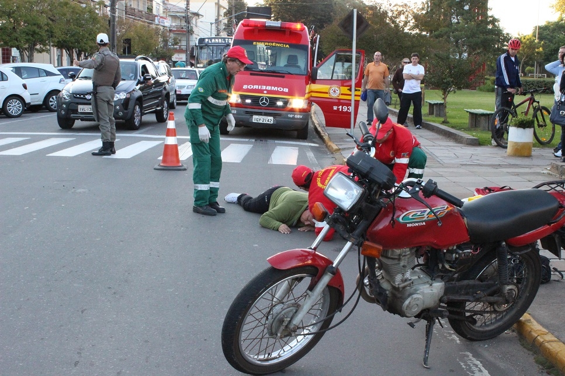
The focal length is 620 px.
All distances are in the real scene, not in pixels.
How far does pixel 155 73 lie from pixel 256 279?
15782mm

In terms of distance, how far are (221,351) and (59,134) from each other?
12.2 meters

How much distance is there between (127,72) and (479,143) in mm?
9338

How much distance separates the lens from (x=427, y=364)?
3910mm

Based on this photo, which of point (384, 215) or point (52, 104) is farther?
point (52, 104)

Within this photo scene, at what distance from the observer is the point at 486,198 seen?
13.1 ft

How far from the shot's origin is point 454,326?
4.24 meters

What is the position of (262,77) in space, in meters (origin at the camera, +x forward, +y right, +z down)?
(15.46, -0.49, -2.76)

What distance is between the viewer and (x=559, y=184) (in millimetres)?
4516

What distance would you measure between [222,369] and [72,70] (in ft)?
84.4

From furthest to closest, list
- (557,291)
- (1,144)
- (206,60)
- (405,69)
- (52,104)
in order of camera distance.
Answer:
(206,60), (52,104), (405,69), (1,144), (557,291)

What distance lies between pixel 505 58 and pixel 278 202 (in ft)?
25.6

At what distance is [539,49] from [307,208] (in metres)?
62.8

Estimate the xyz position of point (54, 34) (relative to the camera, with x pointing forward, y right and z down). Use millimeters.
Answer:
(34812, -12803, -8595)

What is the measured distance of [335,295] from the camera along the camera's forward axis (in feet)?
12.3

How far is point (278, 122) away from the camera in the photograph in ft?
49.5

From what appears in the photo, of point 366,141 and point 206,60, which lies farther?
point 206,60

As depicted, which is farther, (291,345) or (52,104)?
(52,104)

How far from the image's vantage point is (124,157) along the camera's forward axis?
1158 centimetres

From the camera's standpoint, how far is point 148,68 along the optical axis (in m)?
17.8

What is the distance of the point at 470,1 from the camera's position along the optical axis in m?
59.5

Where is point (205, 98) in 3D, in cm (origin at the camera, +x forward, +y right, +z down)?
(740, -92, -106)

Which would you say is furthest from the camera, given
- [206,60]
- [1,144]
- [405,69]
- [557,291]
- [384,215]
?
[206,60]
